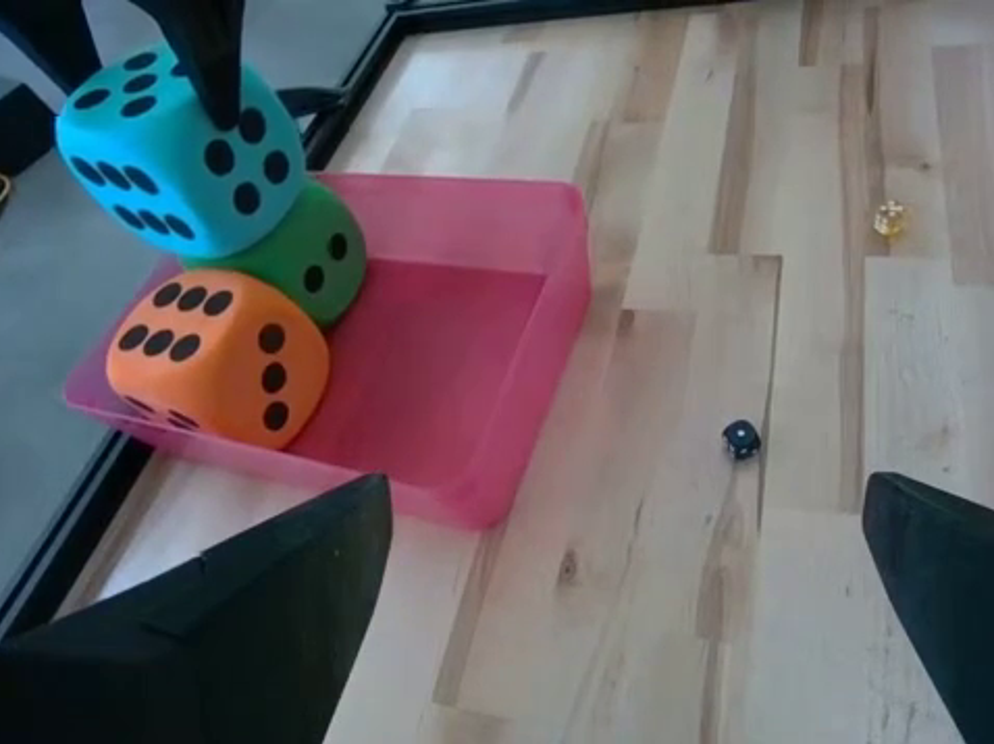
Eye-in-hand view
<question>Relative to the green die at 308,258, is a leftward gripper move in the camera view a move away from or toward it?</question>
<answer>toward</answer>
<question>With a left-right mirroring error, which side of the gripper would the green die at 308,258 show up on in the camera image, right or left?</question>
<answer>right</answer>
